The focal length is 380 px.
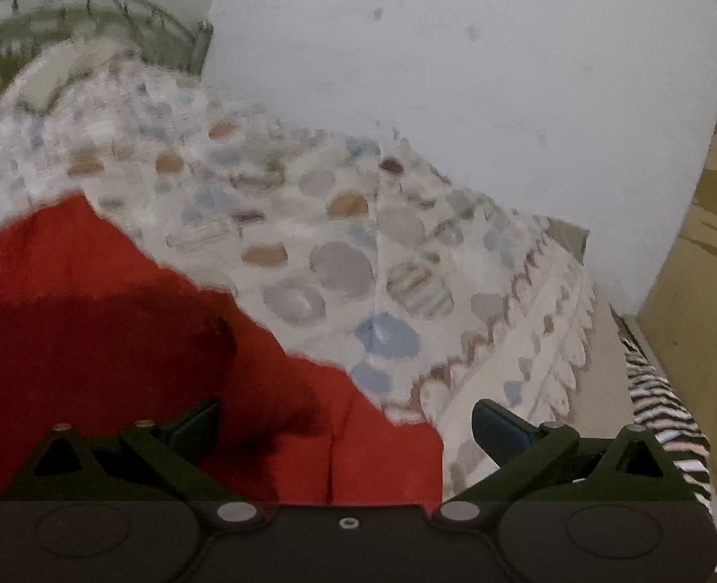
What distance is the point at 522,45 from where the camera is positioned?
108.4cm

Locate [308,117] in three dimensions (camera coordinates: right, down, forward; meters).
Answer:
(-0.210, -0.756, 1.524)

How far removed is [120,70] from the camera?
772mm

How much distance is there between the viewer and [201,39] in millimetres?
1554

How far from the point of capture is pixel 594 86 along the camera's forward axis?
3.342 ft

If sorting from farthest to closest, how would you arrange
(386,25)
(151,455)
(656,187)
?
(386,25), (656,187), (151,455)

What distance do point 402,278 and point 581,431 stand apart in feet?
0.84

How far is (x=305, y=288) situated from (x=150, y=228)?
205 millimetres

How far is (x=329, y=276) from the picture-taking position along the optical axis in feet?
1.29

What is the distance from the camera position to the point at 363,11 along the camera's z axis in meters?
1.27

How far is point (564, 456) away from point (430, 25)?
5.141ft

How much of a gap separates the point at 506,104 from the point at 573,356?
3.727 ft

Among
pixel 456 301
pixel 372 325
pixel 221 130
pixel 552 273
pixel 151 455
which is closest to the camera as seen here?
pixel 151 455

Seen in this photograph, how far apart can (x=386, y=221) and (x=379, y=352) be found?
23.5 centimetres

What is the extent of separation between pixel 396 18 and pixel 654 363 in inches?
59.55

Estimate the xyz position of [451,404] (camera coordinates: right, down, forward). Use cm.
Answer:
(7.4, 8.8, 28.7)

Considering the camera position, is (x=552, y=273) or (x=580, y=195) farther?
(x=580, y=195)

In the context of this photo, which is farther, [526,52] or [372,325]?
[526,52]

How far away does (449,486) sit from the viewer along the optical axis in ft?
0.68

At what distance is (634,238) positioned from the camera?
110.2 cm

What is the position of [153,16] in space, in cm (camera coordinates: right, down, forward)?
(-95.4, -132.7, 125.5)

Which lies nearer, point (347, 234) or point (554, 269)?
point (347, 234)

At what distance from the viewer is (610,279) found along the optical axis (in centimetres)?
118.1
